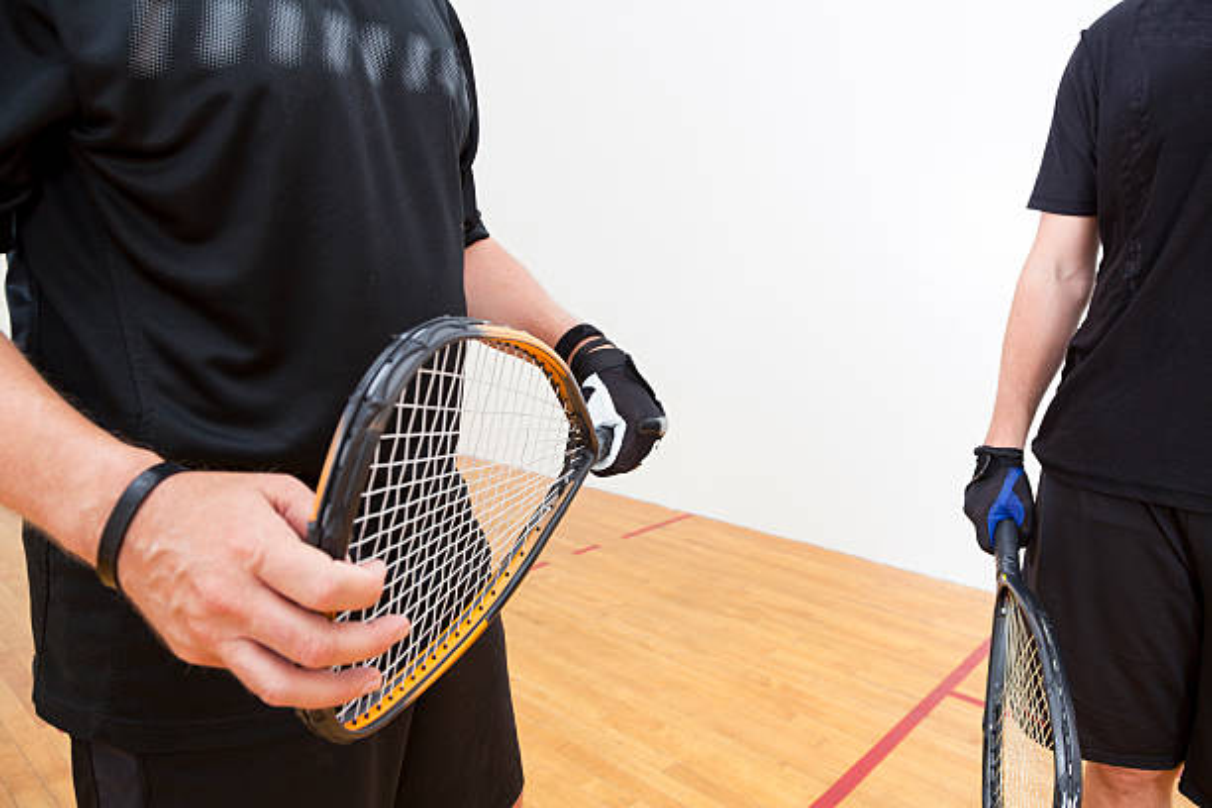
Need depth of the racket frame near x=357, y=472 from the camera. Answer: Its depth is about 52.9 centimetres.
Roughly how long would you say the black wristband near x=127, y=517 is? Answer: That's around 5.9 centimetres.
please estimate depth for the black wristband near x=127, y=517 Answer: Depth: 52.3 centimetres.
If I drew a straight line from the racket frame near x=357, y=472 to the black wristband near x=127, y=517, how long would it be? Answer: It comes to 10.5 centimetres.
